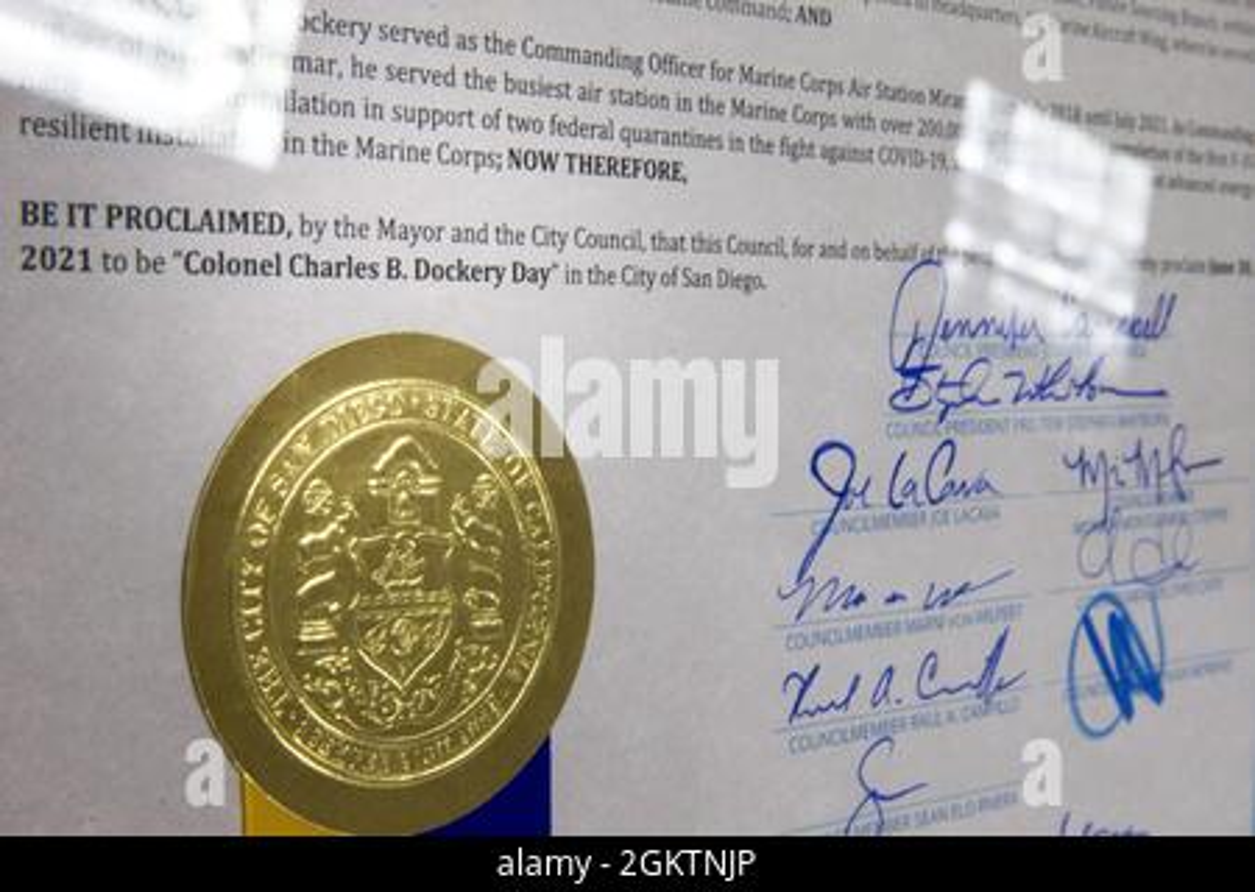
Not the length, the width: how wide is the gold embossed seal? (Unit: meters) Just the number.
0.064
